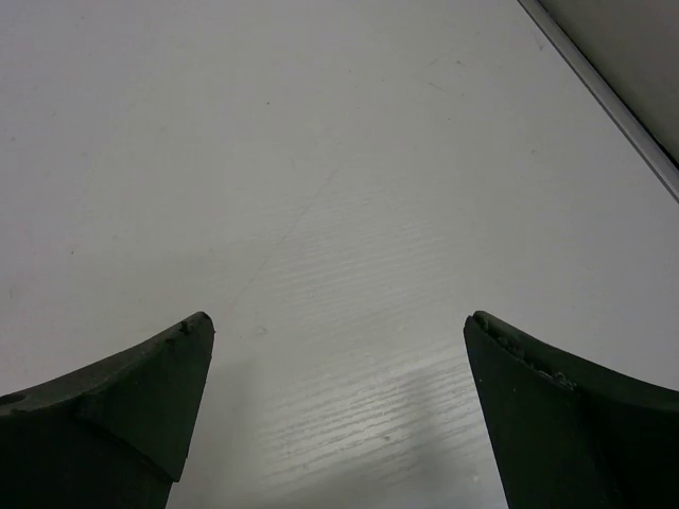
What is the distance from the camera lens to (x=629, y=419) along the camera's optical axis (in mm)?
65

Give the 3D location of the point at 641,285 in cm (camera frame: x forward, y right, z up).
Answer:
(21.7, 15.6, -1.5)

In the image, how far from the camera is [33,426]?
0.062 meters

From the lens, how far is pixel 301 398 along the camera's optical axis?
192mm

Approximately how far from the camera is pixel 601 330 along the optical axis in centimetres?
20.6

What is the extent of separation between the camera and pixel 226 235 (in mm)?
232

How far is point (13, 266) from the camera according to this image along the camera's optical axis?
0.224 m

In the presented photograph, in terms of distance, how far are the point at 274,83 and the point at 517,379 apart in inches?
9.98

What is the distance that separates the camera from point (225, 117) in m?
0.273

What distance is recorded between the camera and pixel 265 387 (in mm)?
195

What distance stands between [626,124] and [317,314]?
0.239m

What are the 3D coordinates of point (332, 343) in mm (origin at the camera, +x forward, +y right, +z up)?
(204, -6, -42)

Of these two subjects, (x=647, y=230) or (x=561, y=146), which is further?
(x=561, y=146)

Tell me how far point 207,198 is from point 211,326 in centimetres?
11.8

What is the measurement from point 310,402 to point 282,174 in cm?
13.3

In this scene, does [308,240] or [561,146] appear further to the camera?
[561,146]

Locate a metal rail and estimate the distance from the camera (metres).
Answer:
[605, 90], 0.286 metres

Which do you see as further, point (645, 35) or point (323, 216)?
point (645, 35)
